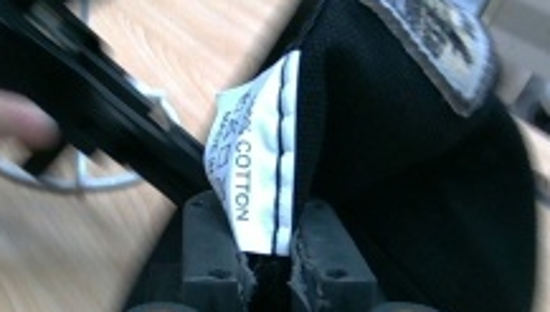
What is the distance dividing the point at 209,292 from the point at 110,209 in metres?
0.236

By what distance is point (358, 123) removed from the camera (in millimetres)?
101

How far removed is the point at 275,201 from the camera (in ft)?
0.302

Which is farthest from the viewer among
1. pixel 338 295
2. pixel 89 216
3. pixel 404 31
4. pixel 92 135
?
pixel 89 216

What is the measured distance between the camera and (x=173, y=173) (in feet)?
0.741

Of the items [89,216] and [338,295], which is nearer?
[338,295]

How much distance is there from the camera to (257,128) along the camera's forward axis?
0.095 m

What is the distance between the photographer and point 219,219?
99 millimetres

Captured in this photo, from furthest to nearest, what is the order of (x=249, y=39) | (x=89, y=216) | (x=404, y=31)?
(x=249, y=39) > (x=89, y=216) > (x=404, y=31)

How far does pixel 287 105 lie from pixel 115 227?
21.5 centimetres

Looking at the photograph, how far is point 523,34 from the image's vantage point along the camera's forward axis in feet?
4.646

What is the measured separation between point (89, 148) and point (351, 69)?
13.6 centimetres

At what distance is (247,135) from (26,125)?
0.131 m

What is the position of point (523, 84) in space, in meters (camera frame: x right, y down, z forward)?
(0.773, -0.219, 1.868)

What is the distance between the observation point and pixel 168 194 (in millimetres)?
234

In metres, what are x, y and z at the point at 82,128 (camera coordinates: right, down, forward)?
(-0.072, -0.011, 0.201)

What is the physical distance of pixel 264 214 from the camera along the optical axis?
0.300ft

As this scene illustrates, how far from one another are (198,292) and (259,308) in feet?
0.053

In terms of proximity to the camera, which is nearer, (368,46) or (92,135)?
(368,46)

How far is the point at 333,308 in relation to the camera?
7.7cm

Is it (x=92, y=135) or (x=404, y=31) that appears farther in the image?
(x=92, y=135)

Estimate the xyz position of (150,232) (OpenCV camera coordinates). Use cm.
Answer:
(-6.7, 4.1, 29.1)

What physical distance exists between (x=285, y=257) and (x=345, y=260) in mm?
11
